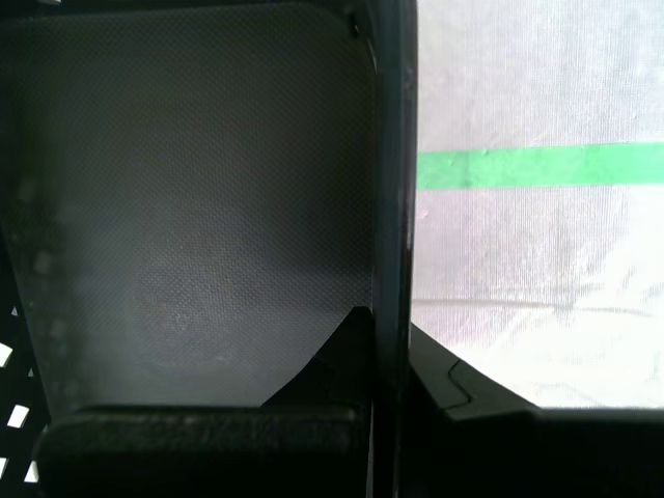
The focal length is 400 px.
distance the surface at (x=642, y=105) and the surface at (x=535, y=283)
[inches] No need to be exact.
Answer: approx. 4 in
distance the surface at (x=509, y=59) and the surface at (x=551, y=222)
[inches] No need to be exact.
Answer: approx. 3 in
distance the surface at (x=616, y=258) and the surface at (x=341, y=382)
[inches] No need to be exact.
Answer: approx. 8 in
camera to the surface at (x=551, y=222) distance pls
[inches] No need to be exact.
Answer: approx. 8 in
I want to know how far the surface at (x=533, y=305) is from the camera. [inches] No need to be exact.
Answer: approx. 8 in
